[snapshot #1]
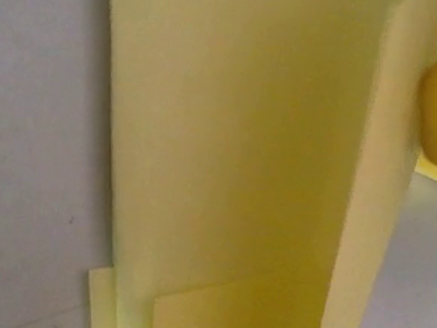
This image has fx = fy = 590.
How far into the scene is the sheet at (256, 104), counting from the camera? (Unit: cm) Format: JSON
{"value_cm": 10.0}

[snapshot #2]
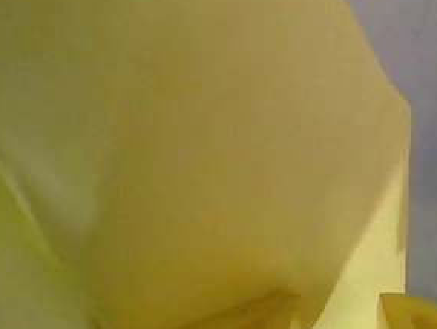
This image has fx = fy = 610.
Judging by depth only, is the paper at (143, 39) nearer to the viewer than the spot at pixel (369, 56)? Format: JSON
{"value": true}

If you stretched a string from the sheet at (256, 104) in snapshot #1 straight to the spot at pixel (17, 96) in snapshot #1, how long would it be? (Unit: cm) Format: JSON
{"value_cm": 4.0}

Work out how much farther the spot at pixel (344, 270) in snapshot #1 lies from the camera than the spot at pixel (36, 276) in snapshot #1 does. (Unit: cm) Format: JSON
{"value_cm": 4.3}

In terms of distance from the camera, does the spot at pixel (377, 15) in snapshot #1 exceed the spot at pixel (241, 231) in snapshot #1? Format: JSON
{"value": true}

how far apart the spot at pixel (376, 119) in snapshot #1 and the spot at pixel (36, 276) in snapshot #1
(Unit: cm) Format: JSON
{"value_cm": 7.8}

